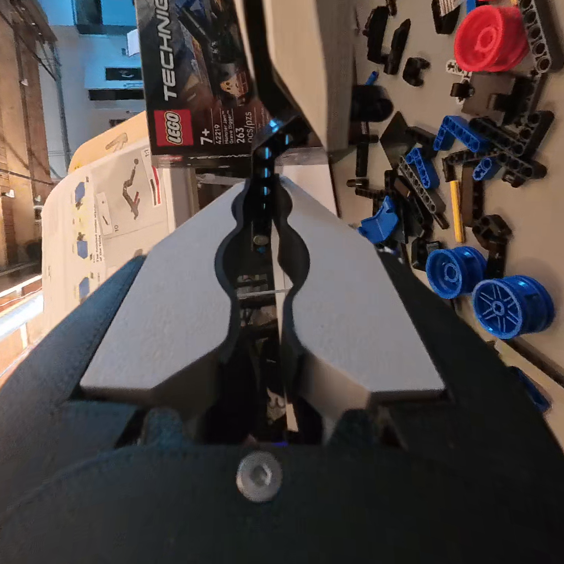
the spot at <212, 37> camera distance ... 27.5 cm
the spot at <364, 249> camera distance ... 9.7 cm
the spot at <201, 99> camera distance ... 28.2 cm
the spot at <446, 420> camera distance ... 6.5 cm
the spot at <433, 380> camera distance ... 7.0 cm
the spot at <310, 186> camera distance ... 45.9 cm
